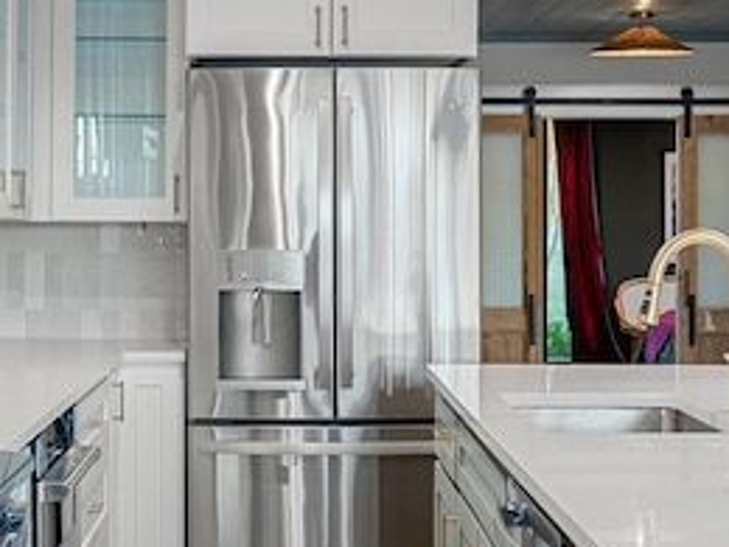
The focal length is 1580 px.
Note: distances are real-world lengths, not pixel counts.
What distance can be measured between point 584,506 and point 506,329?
24.7ft

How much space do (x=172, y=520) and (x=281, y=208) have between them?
3.42 feet

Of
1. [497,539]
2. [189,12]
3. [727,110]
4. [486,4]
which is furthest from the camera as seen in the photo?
[727,110]

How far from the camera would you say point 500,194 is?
975 cm

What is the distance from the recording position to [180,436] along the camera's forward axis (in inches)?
196

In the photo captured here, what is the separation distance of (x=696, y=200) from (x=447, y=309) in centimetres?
525

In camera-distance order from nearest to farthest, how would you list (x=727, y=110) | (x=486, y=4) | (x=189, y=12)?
(x=189, y=12)
(x=486, y=4)
(x=727, y=110)

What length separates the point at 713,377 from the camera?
13.1 ft

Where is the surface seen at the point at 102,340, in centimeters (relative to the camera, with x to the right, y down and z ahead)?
(-91, 23, 547)

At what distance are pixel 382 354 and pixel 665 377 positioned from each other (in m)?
1.18

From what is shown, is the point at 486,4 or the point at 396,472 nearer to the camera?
the point at 396,472

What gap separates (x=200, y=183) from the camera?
4882 mm

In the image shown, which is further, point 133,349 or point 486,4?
point 486,4

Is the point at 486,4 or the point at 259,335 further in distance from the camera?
the point at 486,4

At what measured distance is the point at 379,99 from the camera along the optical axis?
193 inches

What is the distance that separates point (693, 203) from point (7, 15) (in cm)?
610

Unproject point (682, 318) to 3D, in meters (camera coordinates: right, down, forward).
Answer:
(1.97, 0.27, 9.80)

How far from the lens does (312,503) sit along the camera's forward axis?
4941mm

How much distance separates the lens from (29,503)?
325 centimetres

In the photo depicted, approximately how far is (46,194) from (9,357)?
662 millimetres

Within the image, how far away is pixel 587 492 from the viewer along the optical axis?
7.64ft

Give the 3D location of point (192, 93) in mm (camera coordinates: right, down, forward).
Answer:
(-535, -556, 4865)

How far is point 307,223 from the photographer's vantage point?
490 cm
